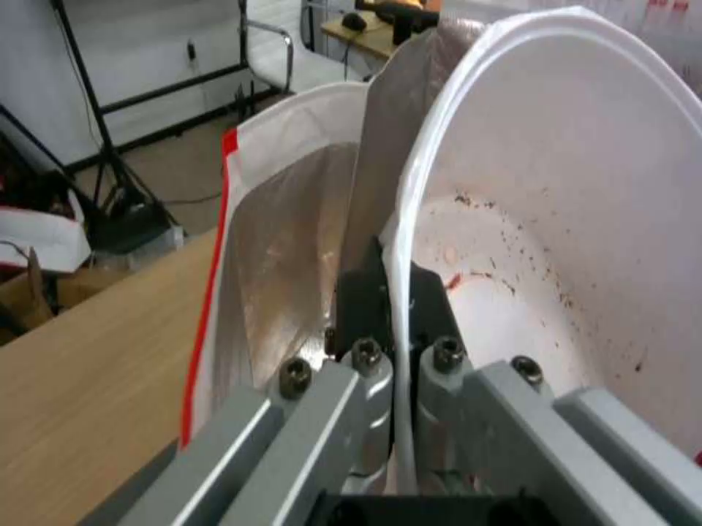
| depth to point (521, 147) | 0.215 metres. |
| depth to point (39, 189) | 1.973 metres. |
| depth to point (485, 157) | 0.215 metres. |
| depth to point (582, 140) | 0.208 metres. |
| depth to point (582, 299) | 0.236 metres. |
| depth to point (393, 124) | 0.264 metres. |
